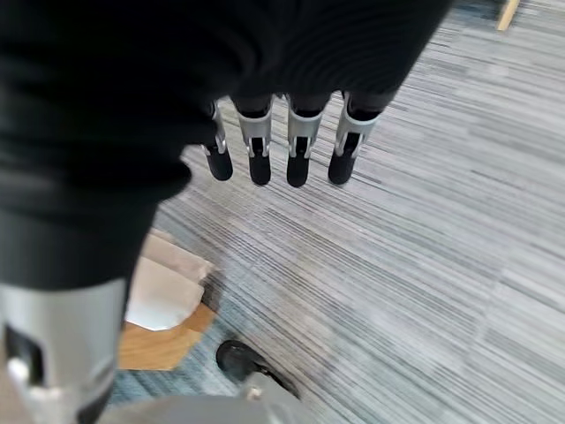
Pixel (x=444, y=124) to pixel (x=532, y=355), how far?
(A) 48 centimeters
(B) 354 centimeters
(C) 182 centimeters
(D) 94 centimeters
A
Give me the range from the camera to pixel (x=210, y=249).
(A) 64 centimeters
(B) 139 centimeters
A
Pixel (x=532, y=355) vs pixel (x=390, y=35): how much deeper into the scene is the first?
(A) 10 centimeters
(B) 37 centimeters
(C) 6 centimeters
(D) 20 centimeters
B
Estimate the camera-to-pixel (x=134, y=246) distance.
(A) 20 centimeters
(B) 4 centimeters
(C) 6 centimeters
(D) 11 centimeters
C
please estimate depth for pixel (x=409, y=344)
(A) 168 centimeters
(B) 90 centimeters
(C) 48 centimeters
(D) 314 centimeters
C
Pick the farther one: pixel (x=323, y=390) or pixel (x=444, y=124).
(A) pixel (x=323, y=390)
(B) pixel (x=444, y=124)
B
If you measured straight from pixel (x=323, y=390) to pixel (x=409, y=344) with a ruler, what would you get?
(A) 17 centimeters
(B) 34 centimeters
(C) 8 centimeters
A
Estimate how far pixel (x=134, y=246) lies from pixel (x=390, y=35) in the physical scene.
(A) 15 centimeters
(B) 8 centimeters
B
